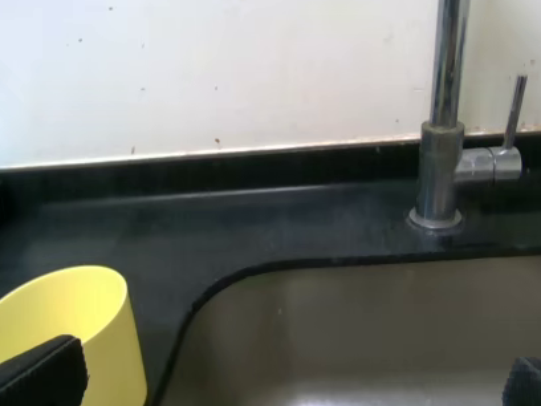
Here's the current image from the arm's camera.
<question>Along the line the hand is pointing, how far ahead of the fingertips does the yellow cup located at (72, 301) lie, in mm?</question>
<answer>135 millimeters</answer>
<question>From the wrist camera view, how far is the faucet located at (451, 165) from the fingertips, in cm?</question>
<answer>33 centimeters</answer>
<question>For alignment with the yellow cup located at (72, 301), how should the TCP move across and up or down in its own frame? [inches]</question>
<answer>Left 5 inches, down 4 inches</answer>
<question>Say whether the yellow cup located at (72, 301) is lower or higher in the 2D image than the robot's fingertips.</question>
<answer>Higher</answer>
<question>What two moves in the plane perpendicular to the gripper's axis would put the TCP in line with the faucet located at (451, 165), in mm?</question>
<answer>Right 133 millimeters, down 65 millimeters</answer>
